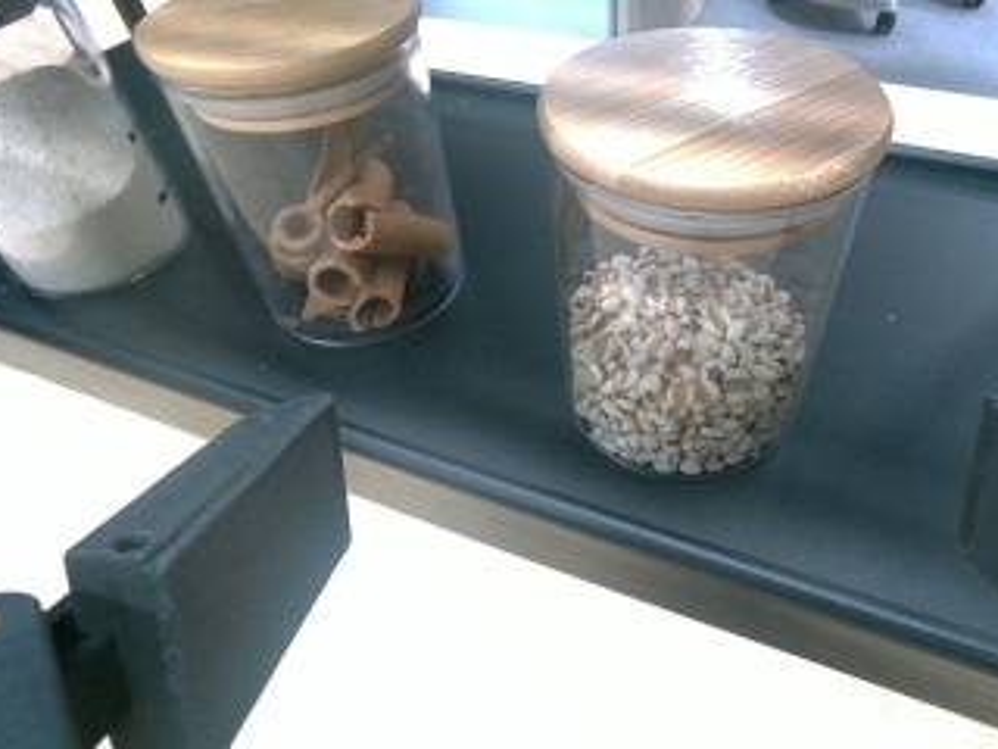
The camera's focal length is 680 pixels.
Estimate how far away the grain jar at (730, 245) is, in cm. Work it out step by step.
True size: about 5.7 cm
Endpoints: (564, 265), (852, 232)
Apparent size = sqrt((852 - 564)^2 + (265 - 232)^2) = 290 px
Depth = focal length * true size / apparent size = 680 * 5.7 / 290 = 13.4 cm
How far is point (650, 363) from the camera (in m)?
0.142
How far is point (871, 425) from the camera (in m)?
0.177
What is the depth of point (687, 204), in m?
0.110
